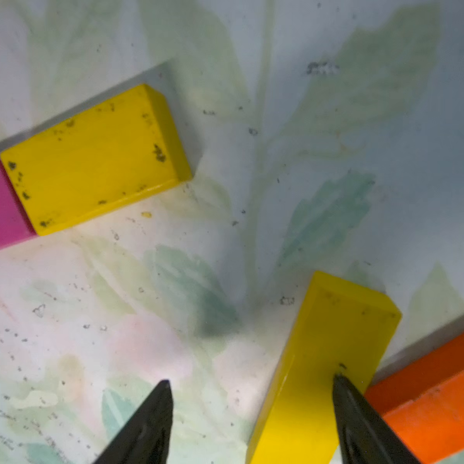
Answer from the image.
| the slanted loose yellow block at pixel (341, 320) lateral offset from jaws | Right by 0.033 metres. |
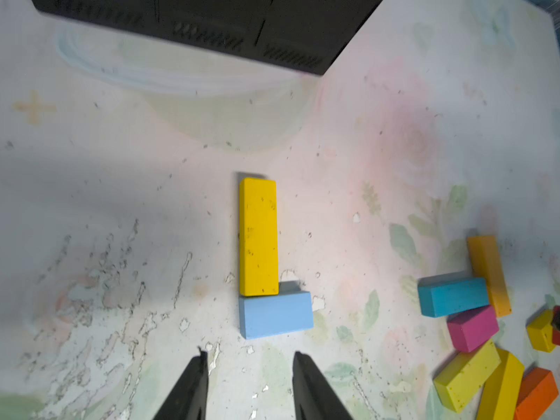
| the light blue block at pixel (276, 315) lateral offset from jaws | Right by 0.019 metres. |
